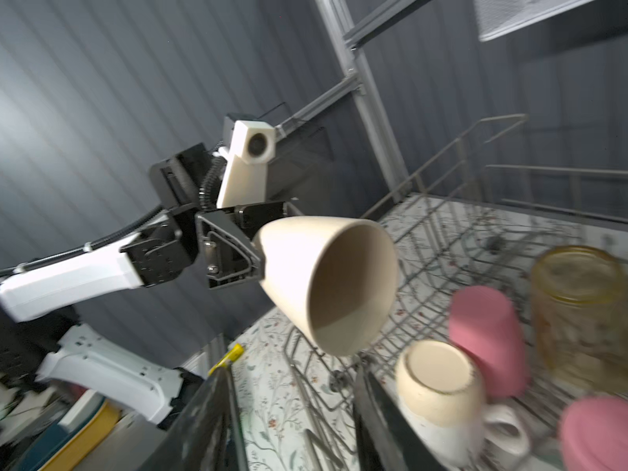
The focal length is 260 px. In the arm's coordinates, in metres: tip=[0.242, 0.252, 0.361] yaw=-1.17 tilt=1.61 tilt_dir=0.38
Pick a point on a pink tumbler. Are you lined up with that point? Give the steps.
Pink tumbler: pixel (484, 324)
Spot straight below the gripper: below the picture
Offset right in the picture ≈ 0.130 m
Offset up in the picture ≈ 0.150 m
Picture right, in the arm's axes = (cos(yaw), sin(yaw)) = (cos(-1.17), sin(-1.17)) = (0.390, -0.921)
Picture up, in the arm's axes = (-sin(yaw), cos(yaw)) = (0.921, 0.390)
Move = offset right × picture right + offset up × picture up = 0.130 × (0.390, -0.921) + 0.150 × (0.921, 0.390) = (0.189, -0.061) m
Target = tip + move = (0.242, 0.252) + (0.189, -0.061) = (0.431, 0.191) m
Distance to move = √(0.189² + (-0.061)²) = 0.199 m
Lined up (within 0.02 m)? 0.199 ≥ 0.02, so no
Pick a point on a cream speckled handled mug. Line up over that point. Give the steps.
Cream speckled handled mug: pixel (447, 413)
Spot straight below the gripper: below the picture
Offset right in the picture ≈ 0.056 m
Offset up in the picture ≈ 0.101 m
Picture right, in the arm's axes = (cos(yaw), sin(yaw)) = (cos(-1.17), sin(-1.17)) = (0.390, -0.921)
Picture up, in the arm's axes = (-sin(yaw), cos(yaw)) = (0.921, 0.390)
Move = offset right × picture right + offset up × picture up = 0.056 × (0.390, -0.921) + 0.101 × (0.921, 0.390) = (0.115, -0.012) m
Target = tip + move = (0.242, 0.252) + (0.115, -0.012) = (0.357, 0.240) m
Distance to move = √(0.115² + (-0.012)²) = 0.116 m
Lined up before moving (within 0.02 m)? 0.116 ≥ 0.02, so no
